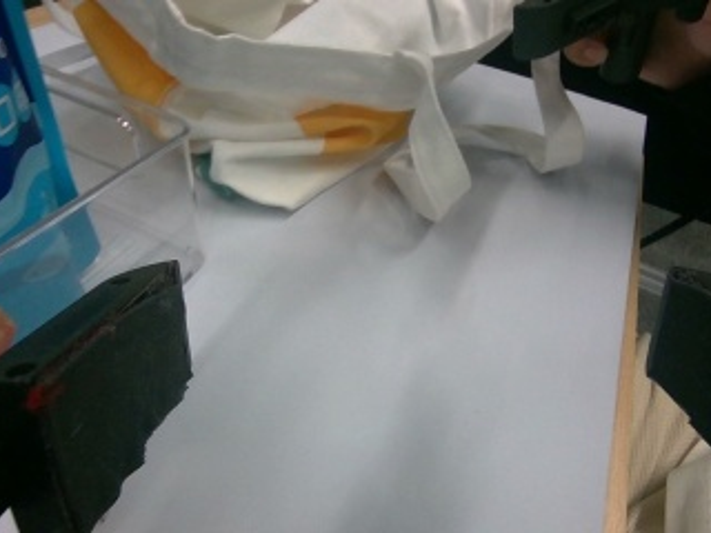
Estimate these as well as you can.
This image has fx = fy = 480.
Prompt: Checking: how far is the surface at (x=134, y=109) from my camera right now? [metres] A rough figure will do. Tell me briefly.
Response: The surface at (x=134, y=109) appears at a camera distance of 0.21 metres.

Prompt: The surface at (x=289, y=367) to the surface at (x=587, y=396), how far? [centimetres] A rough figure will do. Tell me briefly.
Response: Measured point to point, the surface at (x=289, y=367) and the surface at (x=587, y=396) are 14 centimetres apart.

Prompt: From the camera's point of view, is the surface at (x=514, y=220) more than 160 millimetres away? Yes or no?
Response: yes

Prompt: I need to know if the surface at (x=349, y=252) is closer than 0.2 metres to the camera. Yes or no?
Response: no

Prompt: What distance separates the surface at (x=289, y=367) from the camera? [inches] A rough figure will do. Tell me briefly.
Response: The surface at (x=289, y=367) has a depth from the camera of 9 inches.

